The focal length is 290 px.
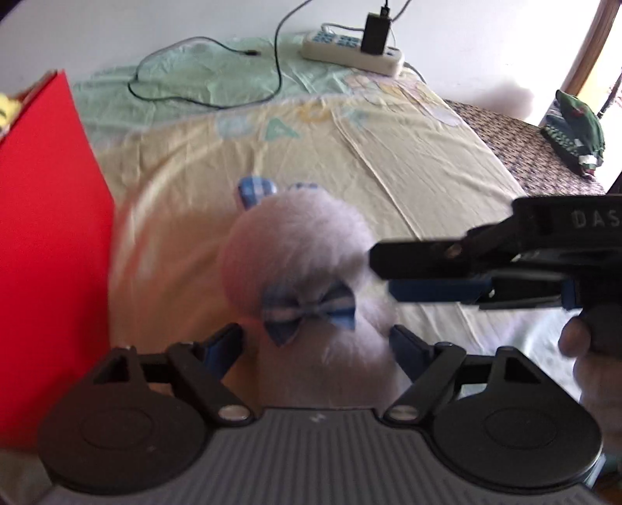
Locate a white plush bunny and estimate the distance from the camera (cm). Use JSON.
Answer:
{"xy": [299, 264], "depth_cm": 11.3}

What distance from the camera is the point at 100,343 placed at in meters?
0.130

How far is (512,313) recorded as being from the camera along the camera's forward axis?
19.0 centimetres

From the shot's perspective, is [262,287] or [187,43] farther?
[187,43]

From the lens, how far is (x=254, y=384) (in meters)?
0.146

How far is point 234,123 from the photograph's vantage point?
0.264 metres

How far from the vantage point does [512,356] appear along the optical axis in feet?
0.258

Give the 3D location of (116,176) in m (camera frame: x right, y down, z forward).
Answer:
(-0.191, -0.075, 0.213)

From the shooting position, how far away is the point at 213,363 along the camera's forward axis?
0.104m

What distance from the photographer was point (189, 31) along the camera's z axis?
38.2 cm

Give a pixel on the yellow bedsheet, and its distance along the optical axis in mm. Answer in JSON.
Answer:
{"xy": [408, 167], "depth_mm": 263}

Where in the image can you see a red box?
(47, 233)

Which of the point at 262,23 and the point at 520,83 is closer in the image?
the point at 262,23

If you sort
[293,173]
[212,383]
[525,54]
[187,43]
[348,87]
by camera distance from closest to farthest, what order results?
[212,383] → [293,173] → [348,87] → [187,43] → [525,54]

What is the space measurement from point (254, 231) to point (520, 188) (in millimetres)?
326

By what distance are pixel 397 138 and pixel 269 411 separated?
298 mm

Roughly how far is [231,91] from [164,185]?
17.5cm

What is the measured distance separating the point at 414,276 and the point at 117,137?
32.7cm

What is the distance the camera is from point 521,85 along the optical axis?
2.255ft

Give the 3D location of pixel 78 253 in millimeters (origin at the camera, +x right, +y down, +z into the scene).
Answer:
(-141, -2, 124)
